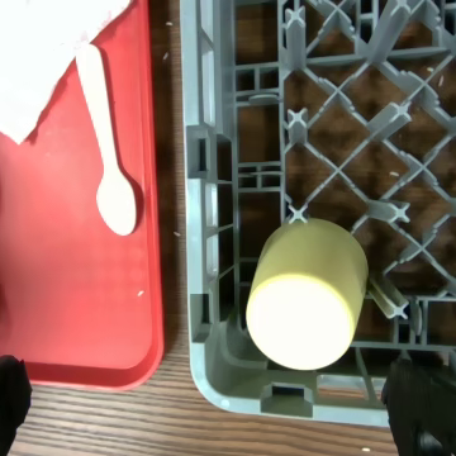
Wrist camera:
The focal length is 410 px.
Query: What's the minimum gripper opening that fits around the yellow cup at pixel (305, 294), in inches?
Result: 2.4 inches
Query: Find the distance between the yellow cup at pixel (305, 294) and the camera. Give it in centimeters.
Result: 21.2 centimeters
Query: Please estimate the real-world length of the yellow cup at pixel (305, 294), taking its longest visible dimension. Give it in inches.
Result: 3.4 inches
